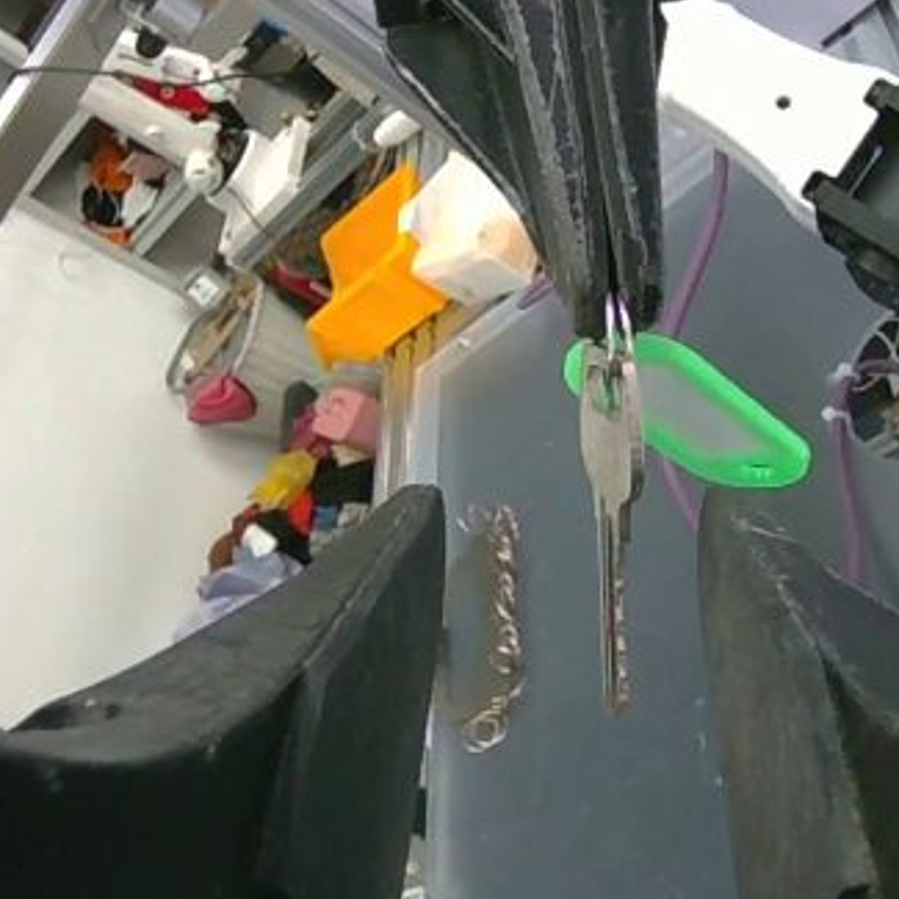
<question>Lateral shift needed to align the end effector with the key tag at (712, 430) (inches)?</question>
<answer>Right 0.8 in</answer>
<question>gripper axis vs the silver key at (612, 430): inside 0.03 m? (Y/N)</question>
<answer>Y</answer>
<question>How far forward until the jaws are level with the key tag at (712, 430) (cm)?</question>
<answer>1.3 cm</answer>
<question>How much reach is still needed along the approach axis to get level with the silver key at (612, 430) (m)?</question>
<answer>0.006 m</answer>
